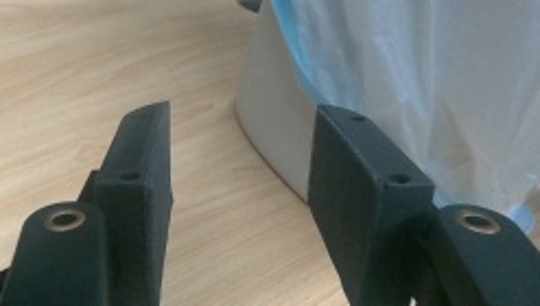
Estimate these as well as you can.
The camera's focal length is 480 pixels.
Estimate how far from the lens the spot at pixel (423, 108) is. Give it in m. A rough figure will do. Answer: Approx. 0.23 meters
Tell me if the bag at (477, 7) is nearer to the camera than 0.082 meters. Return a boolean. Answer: False
